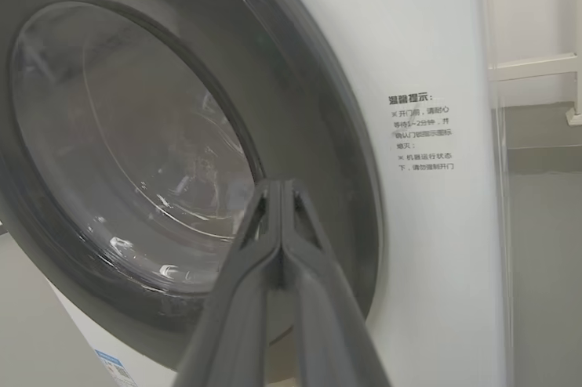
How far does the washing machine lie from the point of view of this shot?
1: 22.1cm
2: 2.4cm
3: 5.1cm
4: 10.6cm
1
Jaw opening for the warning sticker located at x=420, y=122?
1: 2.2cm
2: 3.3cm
2
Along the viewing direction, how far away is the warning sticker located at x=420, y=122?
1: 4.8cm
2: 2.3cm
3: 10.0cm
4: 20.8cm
4
